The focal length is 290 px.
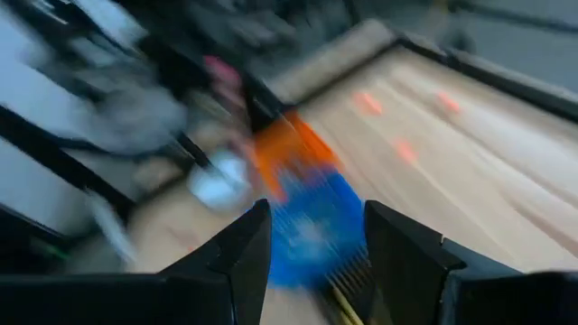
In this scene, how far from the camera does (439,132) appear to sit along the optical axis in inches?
17.74

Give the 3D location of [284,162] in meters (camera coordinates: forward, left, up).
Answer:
(0.533, 0.018, -0.001)

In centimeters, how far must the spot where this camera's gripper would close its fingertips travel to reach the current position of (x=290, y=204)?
33.8

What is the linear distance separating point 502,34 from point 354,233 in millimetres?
1959

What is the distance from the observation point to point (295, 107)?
0.661 m

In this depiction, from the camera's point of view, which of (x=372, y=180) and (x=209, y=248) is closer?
(x=209, y=248)

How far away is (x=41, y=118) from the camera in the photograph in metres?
0.549

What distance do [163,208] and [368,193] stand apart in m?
0.436

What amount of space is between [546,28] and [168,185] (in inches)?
80.55

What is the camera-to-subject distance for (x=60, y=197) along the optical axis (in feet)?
2.284

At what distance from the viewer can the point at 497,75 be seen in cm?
45.7

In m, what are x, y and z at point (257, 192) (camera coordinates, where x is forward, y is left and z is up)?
(0.533, 0.067, -0.055)

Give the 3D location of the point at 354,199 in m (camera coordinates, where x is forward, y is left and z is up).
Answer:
(0.366, -0.075, -0.046)

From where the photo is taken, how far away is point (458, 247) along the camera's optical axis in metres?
0.069

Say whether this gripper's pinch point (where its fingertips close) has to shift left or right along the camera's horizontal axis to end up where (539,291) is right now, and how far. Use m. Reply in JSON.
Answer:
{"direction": "right", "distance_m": 0.022}

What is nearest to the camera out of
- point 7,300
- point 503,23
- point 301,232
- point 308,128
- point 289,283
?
point 7,300

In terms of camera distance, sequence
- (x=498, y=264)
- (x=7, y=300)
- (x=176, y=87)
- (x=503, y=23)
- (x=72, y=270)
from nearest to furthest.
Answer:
(x=7, y=300) < (x=498, y=264) < (x=176, y=87) < (x=72, y=270) < (x=503, y=23)

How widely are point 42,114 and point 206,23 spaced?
0.508m

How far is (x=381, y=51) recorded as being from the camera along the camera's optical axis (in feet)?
2.166

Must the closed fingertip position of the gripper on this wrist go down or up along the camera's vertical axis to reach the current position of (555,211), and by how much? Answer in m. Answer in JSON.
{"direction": "down", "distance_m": 0.035}

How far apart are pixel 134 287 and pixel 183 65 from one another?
208 millimetres

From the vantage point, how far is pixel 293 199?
1.454 feet

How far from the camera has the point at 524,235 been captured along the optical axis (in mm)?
314

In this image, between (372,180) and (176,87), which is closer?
(176,87)

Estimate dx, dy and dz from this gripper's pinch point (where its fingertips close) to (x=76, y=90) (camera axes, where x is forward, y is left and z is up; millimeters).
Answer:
(129, 190, 77)

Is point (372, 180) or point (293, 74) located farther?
point (293, 74)

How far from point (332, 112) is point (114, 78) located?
0.420 m
